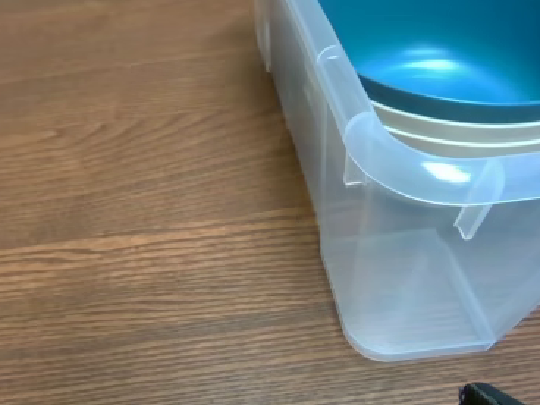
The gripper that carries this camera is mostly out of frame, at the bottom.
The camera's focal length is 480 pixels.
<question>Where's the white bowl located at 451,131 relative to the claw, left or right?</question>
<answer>My answer: right.</answer>
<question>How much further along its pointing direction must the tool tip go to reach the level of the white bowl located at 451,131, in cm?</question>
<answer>15.0 cm.</answer>
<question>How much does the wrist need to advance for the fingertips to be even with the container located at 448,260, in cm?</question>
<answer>8.0 cm ahead.</answer>
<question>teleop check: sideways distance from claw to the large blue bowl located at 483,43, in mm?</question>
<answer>Around 176 mm to the right.</answer>
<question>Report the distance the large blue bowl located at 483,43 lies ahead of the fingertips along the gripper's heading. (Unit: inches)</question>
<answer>About 10.9 in along the axis.</answer>
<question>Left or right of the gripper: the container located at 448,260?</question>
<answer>Right, I think.</answer>
